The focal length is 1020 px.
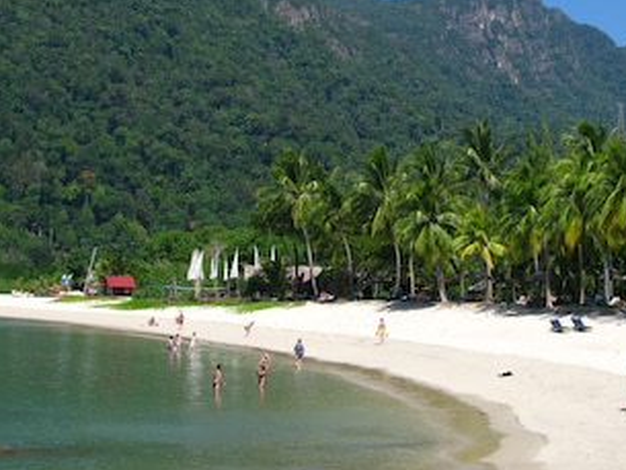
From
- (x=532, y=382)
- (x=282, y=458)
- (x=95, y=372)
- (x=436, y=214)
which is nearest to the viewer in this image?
(x=282, y=458)

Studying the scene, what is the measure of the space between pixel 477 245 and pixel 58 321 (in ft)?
115

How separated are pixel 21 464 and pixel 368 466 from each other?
6.58 m

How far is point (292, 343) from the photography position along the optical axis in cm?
5134

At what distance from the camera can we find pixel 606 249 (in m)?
47.3

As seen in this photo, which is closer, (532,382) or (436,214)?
(532,382)

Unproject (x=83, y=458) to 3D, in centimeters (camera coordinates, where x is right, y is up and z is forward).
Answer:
(-451, -441, 2052)

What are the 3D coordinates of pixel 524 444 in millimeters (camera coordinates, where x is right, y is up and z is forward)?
(4363, -4314, 20863)

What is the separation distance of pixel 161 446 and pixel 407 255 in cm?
4631

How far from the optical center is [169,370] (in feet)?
130

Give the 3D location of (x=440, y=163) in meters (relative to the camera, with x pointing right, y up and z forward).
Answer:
(7.75, 4.36, 61.31)

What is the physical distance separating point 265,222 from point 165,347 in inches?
888

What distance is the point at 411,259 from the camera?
2346 inches

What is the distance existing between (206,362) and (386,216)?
20009mm

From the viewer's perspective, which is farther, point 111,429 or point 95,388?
point 95,388

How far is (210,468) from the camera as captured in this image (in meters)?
19.2

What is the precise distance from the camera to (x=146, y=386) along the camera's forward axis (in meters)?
34.0

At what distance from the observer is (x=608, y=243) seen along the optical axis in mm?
43788

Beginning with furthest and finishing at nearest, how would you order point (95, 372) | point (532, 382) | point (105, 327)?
1. point (105, 327)
2. point (95, 372)
3. point (532, 382)

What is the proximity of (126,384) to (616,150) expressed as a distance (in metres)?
22.5

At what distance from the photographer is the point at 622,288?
174 feet

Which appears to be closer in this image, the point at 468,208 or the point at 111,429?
the point at 111,429

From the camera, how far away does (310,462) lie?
19633 mm
